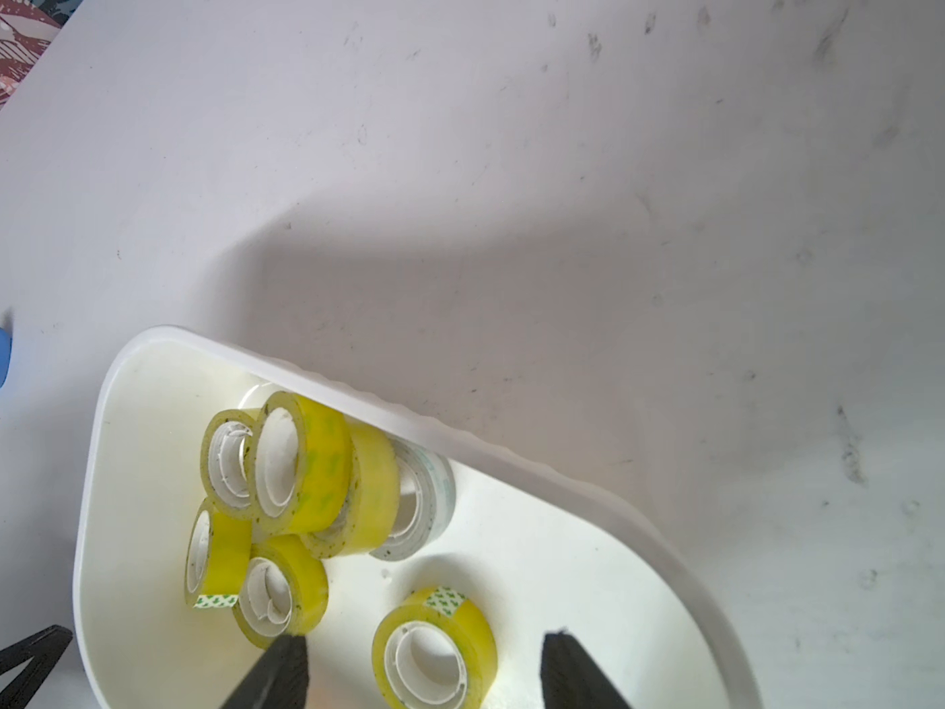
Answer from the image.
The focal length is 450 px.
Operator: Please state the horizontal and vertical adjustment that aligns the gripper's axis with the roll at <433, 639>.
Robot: 0.5 centimeters right, then 7.8 centimeters down.
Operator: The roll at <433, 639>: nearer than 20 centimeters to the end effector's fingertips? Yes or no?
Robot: Yes.
